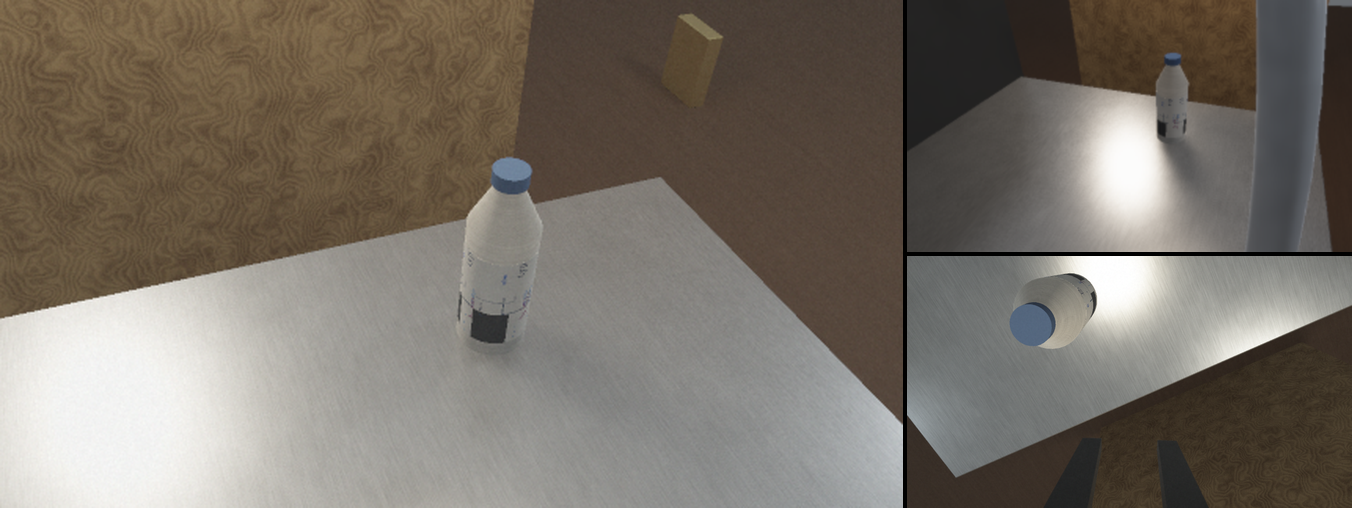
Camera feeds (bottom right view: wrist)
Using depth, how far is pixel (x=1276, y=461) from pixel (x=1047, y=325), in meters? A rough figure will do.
~0.67 m

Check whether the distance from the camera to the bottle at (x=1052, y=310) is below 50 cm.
Yes

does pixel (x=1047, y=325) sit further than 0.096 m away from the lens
Yes

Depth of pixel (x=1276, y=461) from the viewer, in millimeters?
It's roughly 733 mm from the lens.

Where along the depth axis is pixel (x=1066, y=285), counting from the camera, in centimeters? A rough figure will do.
Its depth is about 27 cm.

